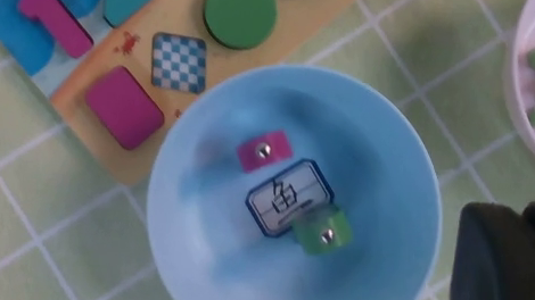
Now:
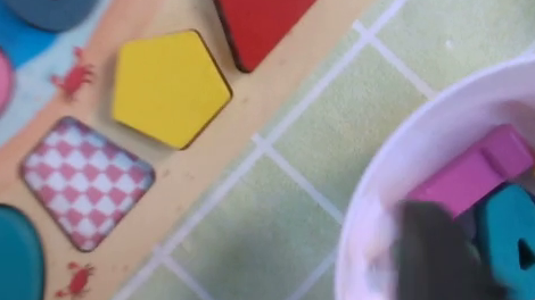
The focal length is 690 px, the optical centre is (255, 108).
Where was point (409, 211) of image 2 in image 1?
on the gripper
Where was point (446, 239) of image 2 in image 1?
on the gripper
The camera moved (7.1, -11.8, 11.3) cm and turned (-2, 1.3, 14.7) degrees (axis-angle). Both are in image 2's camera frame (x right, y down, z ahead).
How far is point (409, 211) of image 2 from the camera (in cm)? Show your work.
Match in image 1: it moves with the camera, so can't triangulate
Depth ~ 10.8 cm
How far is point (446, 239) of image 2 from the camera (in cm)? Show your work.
Match in image 1: it moves with the camera, so can't triangulate
Depth ~ 9.7 cm
